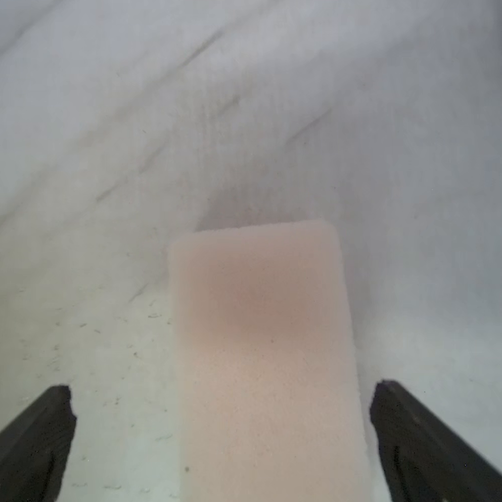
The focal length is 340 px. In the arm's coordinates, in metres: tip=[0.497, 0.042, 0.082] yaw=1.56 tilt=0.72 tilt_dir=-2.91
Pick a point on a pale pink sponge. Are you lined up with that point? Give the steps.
Pale pink sponge: at (273, 448)
Going straight down, the gripper lands at: (241, 372)
Gap right in the picture ≈ 0.011 m
Gap up in the picture ≈ -0.024 m
Picture right, in the arm's axes = (cos(yaw), sin(yaw)) = (cos(1.56), sin(1.56)) = (0.011, 1.000)
Picture up, in the arm's axes = (-sin(yaw), cos(yaw)) = (-1.000, 0.011)
Move = gap right * picture right + gap up * picture up = 0.011 * (0.011, 1.000) + (-0.024) * (-1.000, 0.011) = (0.024, 0.011) m
Target = tip + move = (0.497, 0.042) + (0.024, 0.011) = (0.521, 0.053) m
Distance to move = sqrt(0.024^2 + 0.011^2) = 0.026 m
Lined up (within 0.02 m)? 0.026 >= 0.02, so no
